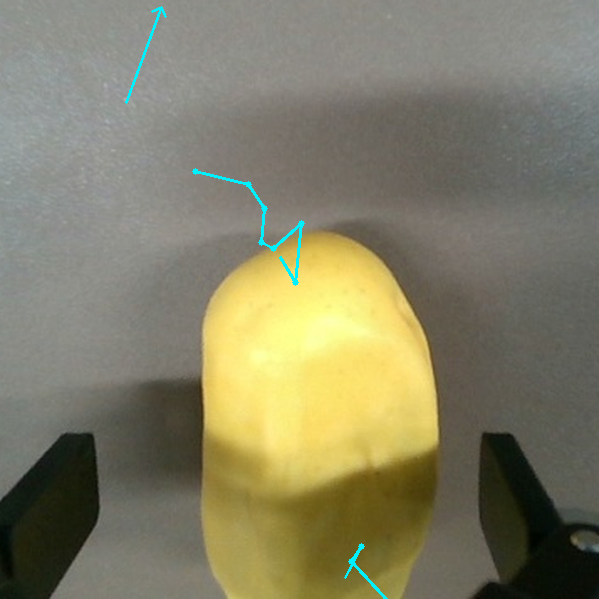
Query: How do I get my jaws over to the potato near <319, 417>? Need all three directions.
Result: Right: 0.8 cm, up: 3.1 cm, back: 3.9 cm.
